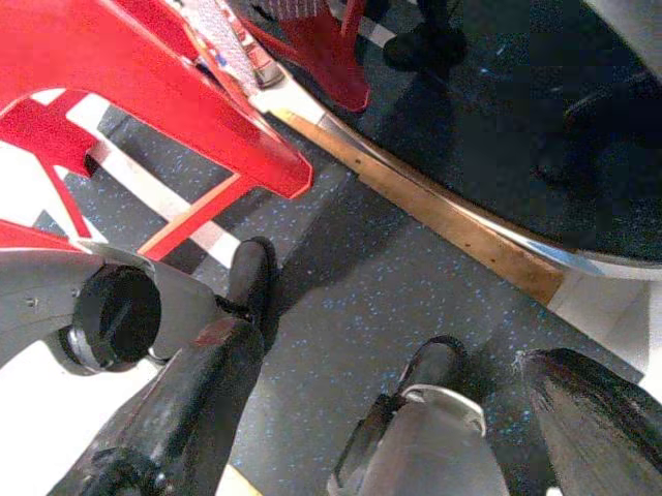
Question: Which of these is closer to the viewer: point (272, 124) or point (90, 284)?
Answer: point (90, 284)

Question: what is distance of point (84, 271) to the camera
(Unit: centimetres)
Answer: 30.5 centimetres

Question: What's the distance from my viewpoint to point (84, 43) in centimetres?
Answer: 27.3 centimetres

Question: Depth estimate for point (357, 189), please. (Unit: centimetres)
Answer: 63.7 centimetres

